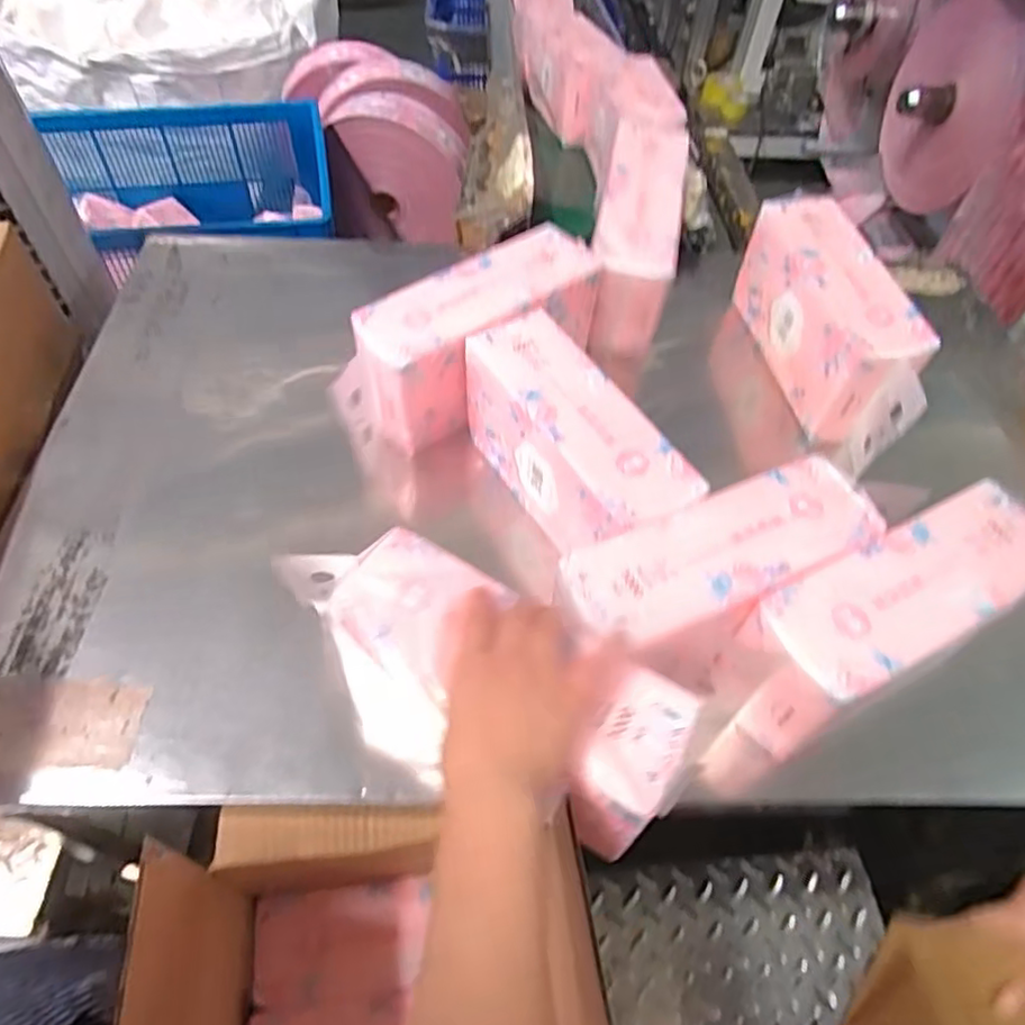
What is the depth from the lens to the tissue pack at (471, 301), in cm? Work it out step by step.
Edge pixels: (363, 384), (600, 271)
Physical size parallel to the image plane ≈ 28.2 cm
Apparent size = √((600 - 363)² + (384 - 271)²) = 263 px
Focal length ≈ 690 px
Depth = focal length · physical size / apparent size = 690 · 28.2 / 263 = 74.0 cm
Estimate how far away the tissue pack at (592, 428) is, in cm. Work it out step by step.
Edge pixels: (480, 332), (639, 525)
Physical size parallel to the image plane ≈ 23.5 cm
Apparent size = √((639 - 480)² + (525 - 332)²) = 250 px
Depth = focal length · physical size / apparent size = 690 · 23.5 / 250 = 64.9 cm
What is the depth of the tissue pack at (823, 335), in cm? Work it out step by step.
Edge pixels: (762, 206), (889, 375)
Physical size parallel to the image plane ≈ 23.5 cm
Apparent size = √((889 - 762)² + (375 - 206)²) = 211 px
Depth = focal length · physical size / apparent size = 690 · 23.5 / 211 = 76.8 cm
